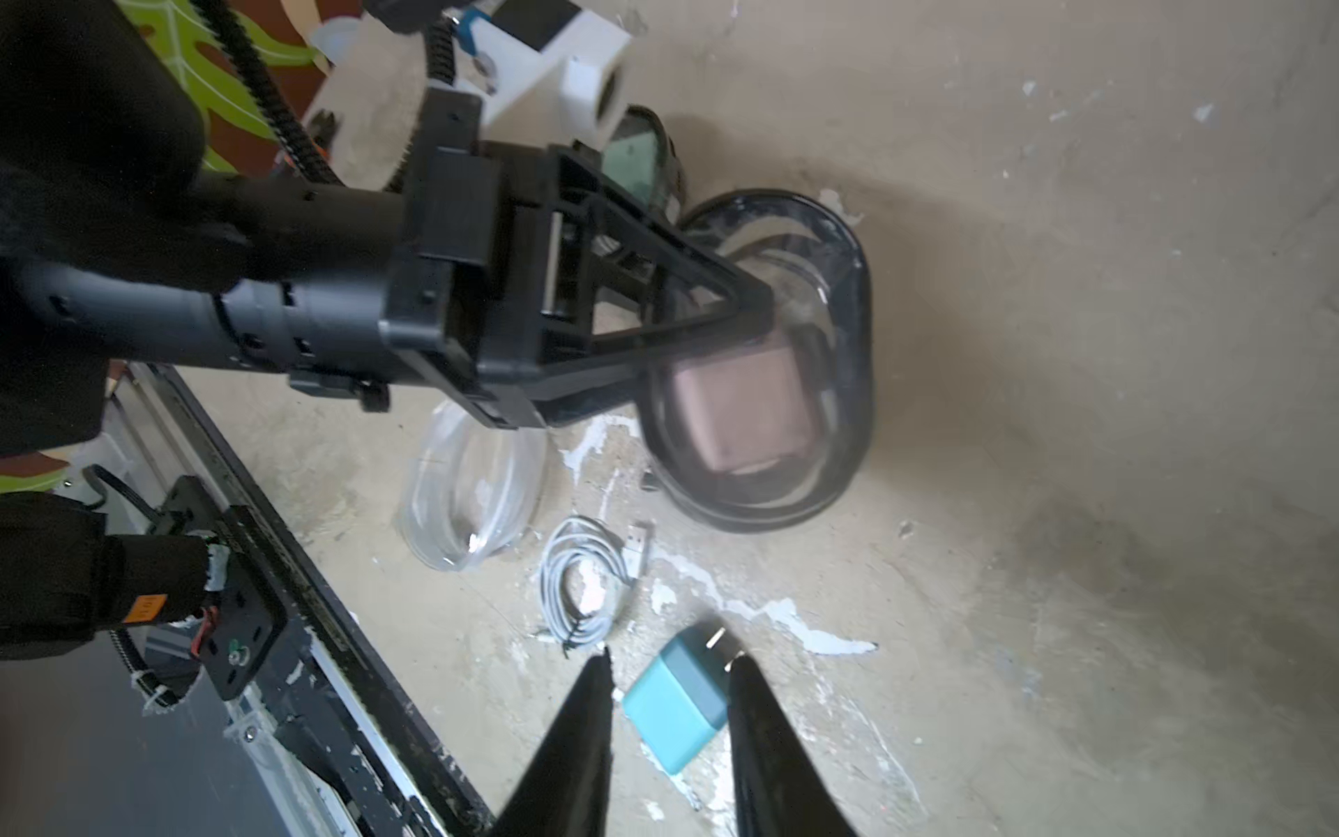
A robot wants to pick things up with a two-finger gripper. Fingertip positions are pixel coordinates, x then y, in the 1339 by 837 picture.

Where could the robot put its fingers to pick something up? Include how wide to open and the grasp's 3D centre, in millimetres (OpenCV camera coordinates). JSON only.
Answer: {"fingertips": [[654, 629], [742, 742]], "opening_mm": 63, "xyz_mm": [15, 125, 237]}

